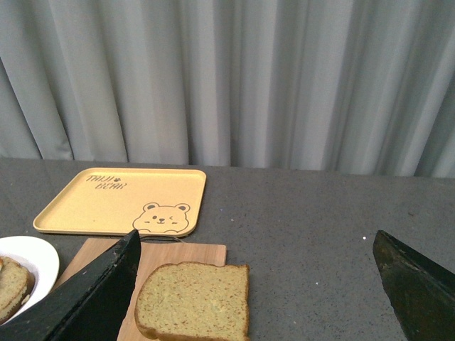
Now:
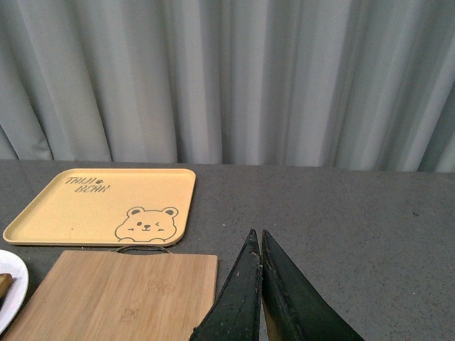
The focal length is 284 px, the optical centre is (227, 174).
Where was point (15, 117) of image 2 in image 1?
[42, 119]
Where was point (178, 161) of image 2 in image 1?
[190, 163]
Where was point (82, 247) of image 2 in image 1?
[104, 236]
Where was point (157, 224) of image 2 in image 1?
[171, 217]
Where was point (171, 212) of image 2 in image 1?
[184, 208]
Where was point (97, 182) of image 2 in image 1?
[115, 180]
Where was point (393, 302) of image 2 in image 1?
hidden
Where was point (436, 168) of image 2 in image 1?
[432, 173]
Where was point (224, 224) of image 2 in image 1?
[232, 219]
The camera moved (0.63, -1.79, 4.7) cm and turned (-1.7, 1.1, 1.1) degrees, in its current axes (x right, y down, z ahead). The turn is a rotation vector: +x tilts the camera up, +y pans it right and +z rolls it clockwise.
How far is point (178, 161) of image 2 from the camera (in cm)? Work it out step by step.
Same point in image 1: (190, 163)
Lens distortion: small
With the camera's turn undone = (190, 163) rotated by (1.7, -1.1, -1.1) degrees = (184, 155)
Disparity in x = 184 - 178 = 6 px, too small to triangulate
Depth by eye ≈ 72.3 cm
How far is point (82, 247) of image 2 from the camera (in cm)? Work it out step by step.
Same point in image 1: (104, 236)
Lens distortion: small
With the camera's turn undone = (104, 236) rotated by (1.7, -1.1, -1.1) degrees = (99, 230)
Disparity in x = 99 - 82 = 17 px
Pixels from centre = 99 - 227 = -128 px
Depth = (focal length · move right - pixels from centre · move ahead) / disparity = (284 · 0.63 - (-128) · 4.7) / 17 = (178.92 - (-601.6)) / 17 = 780.52 / 17 = 45.9 cm
